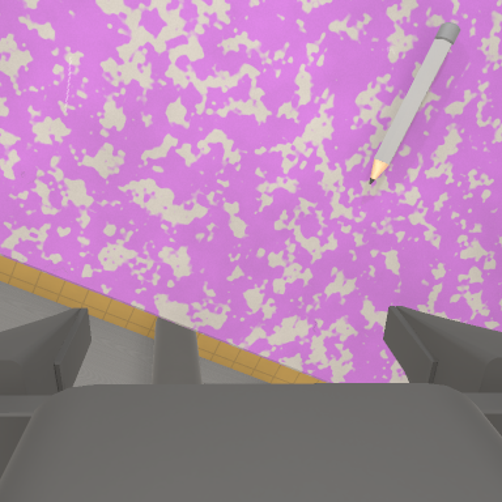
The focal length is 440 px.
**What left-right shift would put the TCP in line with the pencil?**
Right by 4 inches

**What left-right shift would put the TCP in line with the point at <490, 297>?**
Right by 7 inches

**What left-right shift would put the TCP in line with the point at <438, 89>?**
Right by 5 inches

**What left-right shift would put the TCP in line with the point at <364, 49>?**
Right by 3 inches

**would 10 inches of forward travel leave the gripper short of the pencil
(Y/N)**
N

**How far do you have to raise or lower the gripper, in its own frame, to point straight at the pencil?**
Up by 2 inches

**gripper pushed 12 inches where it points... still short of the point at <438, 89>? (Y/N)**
N

